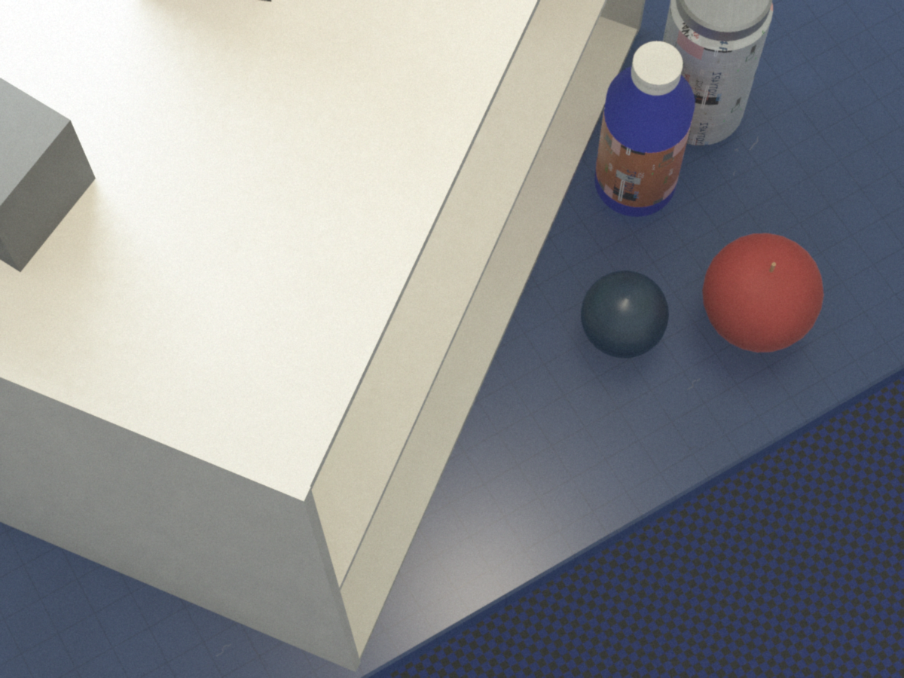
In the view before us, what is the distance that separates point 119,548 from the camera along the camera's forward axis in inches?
41.35

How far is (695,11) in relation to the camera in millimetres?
1099

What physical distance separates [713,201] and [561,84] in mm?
221

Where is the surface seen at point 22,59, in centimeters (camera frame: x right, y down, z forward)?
(-20.0, -13.1, 83.7)

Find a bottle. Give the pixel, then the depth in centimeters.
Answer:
[644, 132], 111.0 centimeters

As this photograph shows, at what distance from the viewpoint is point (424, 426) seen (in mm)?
1155

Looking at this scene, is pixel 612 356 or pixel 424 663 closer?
pixel 612 356

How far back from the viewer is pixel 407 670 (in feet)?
6.494

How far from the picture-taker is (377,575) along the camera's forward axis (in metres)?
1.119

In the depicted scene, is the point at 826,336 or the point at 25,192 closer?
the point at 25,192

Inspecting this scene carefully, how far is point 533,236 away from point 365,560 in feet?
0.813

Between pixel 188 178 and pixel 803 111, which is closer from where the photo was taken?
pixel 188 178

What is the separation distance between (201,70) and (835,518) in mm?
1365

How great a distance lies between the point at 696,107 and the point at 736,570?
0.946 meters

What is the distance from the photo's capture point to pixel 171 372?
779mm

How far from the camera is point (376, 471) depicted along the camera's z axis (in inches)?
37.52

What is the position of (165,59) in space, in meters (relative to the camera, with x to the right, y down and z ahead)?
(-0.134, -0.130, 0.836)

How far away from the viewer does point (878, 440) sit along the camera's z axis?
2.072m
